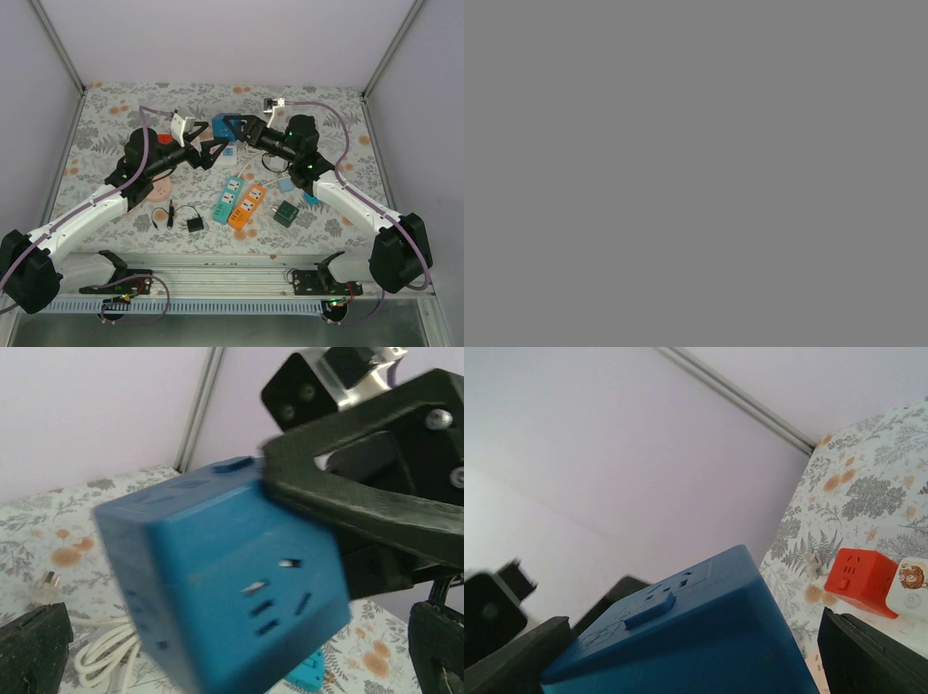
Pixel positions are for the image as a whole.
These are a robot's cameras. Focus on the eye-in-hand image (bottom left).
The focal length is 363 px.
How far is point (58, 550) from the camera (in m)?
0.531
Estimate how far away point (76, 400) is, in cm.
58.8
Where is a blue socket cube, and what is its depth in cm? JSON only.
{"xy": [224, 586], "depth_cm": 9.1}
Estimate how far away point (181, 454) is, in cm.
90.4
